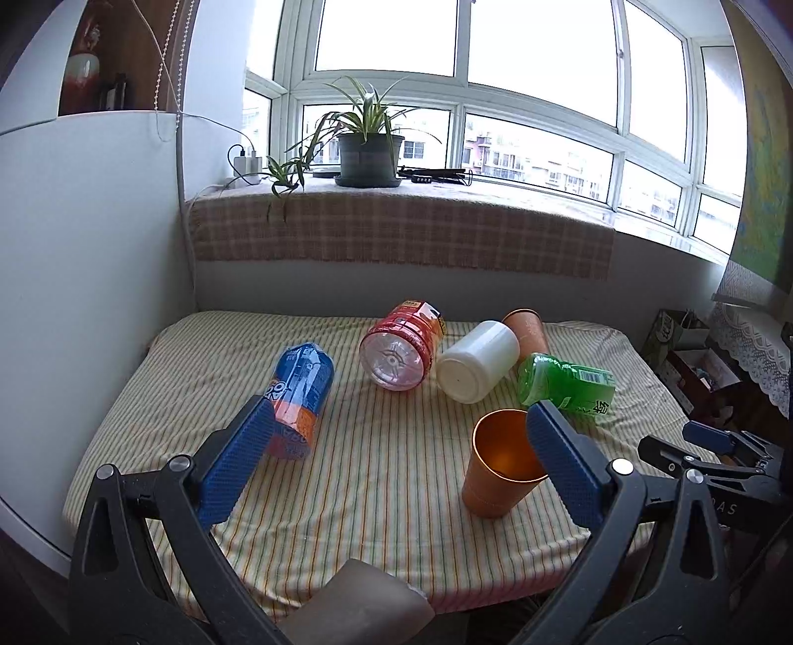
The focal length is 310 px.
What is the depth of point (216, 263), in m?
0.547
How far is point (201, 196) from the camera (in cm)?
50.6
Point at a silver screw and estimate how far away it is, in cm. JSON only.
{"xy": [177, 464], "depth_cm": 5.6}
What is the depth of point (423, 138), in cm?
113.4
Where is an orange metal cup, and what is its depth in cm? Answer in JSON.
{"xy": [505, 455], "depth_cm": 23.9}
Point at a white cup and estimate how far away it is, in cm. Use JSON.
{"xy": [480, 359], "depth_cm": 31.6}
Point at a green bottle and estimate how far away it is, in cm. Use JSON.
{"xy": [576, 388], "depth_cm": 30.1}
